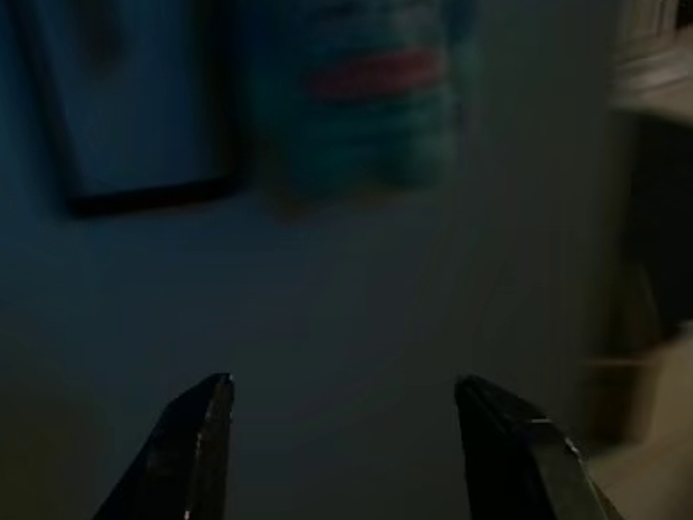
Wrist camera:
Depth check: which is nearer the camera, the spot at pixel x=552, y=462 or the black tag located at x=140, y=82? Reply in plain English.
The spot at pixel x=552, y=462, it seems.
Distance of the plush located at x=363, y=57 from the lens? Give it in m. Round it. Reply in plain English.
Depth: 0.22 m.
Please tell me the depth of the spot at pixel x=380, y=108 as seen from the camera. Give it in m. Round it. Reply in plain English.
Its depth is about 0.23 m.
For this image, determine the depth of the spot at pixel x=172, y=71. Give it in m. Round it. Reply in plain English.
It's about 0.22 m away.
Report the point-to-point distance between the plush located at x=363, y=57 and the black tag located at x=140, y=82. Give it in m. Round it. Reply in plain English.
Roughly 0.07 m.
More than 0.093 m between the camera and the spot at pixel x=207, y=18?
Yes
